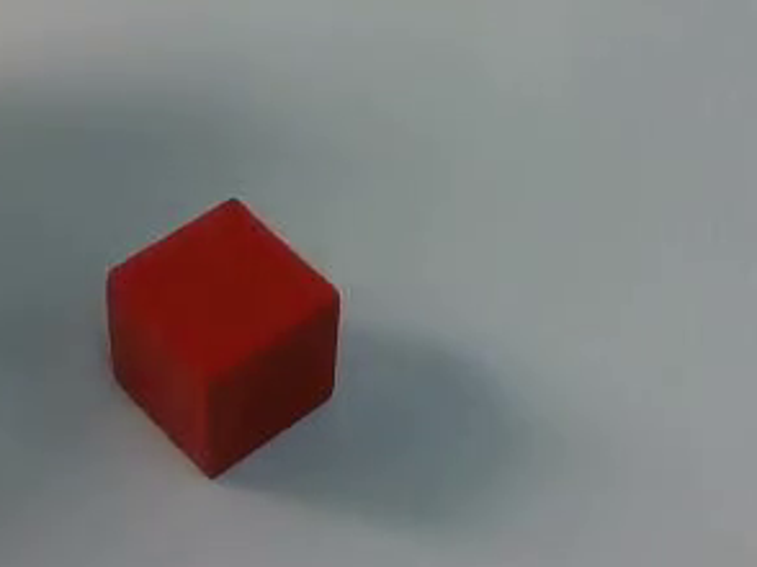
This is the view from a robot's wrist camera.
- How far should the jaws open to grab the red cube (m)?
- ~0.071 metres.
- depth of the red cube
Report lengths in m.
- ~0.442 metres.
